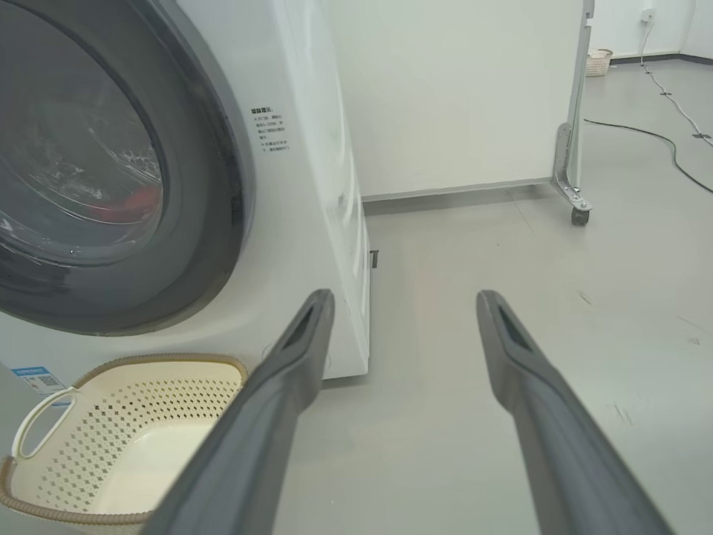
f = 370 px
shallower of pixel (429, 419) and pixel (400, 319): pixel (429, 419)
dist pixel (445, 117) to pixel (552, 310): 0.524 metres
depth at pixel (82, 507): 0.500 metres
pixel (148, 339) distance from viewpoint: 0.540 metres
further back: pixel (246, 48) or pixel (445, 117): pixel (445, 117)
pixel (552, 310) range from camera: 0.681 metres
